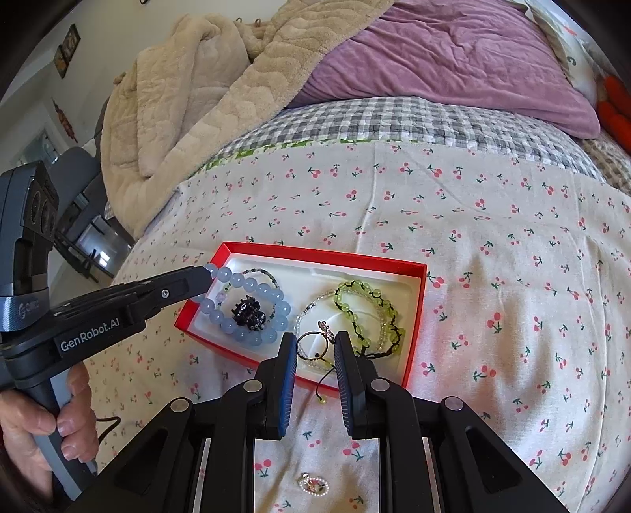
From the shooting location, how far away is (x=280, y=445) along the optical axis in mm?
152

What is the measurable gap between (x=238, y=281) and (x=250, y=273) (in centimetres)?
2.0

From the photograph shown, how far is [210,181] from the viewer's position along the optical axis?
0.394 metres

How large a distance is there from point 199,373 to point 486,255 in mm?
288

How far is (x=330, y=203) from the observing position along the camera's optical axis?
0.283 m

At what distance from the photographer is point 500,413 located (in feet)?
0.358

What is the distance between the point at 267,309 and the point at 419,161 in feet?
0.786

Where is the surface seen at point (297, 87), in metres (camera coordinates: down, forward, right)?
(-0.409, 0.403, -0.042)

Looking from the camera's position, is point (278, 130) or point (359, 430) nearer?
point (359, 430)

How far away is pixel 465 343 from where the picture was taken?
157 millimetres

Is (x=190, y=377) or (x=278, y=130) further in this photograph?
(x=278, y=130)

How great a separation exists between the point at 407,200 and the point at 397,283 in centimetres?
13.9

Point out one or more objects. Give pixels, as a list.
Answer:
- thin ring (311, 346)
- blue bead bracelet (280, 323)
- green bracelet (371, 312)

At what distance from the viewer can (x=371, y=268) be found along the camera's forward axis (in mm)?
171

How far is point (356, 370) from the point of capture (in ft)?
0.283

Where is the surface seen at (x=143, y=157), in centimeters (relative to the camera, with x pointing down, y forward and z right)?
(-33.9, 49.5, -49.0)

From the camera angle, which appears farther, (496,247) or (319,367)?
(496,247)

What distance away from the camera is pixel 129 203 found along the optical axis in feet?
1.694
